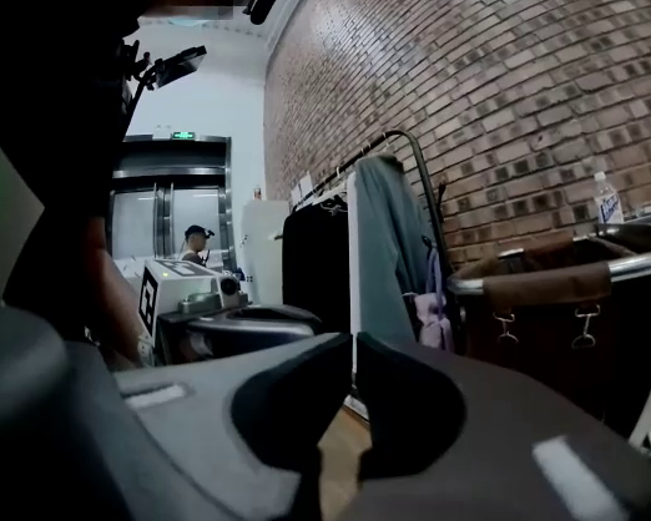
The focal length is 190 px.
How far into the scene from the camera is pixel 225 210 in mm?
2620

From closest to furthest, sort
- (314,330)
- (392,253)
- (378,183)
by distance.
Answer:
1. (314,330)
2. (392,253)
3. (378,183)

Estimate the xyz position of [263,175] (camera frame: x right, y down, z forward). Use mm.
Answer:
(-1010, -1329, 2797)

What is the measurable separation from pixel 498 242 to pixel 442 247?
25.1cm

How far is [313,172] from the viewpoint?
145.8 cm

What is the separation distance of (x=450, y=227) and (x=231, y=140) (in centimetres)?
332.0

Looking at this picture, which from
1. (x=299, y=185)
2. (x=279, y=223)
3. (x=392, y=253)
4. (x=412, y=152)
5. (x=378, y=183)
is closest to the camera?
(x=392, y=253)

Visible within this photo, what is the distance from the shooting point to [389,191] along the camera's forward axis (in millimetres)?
453

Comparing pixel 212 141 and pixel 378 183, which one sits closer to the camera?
pixel 378 183

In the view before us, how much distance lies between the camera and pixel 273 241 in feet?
6.217

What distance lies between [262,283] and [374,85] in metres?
1.832

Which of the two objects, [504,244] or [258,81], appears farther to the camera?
[258,81]

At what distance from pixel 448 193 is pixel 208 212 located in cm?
297.8

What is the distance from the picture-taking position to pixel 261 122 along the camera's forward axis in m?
2.770

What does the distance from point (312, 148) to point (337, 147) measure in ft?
1.289

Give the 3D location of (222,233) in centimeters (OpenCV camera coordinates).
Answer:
(-150.9, -36.5, 263.0)

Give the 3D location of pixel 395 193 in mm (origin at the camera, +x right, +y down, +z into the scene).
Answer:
(192, -183, 474)

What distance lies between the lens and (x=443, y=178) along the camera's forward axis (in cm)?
59.3

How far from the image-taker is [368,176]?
0.396 metres

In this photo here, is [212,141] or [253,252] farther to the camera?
[212,141]

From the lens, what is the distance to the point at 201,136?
236.1 centimetres

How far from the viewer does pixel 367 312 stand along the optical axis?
0.392m

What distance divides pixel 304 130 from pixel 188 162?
6.889 feet
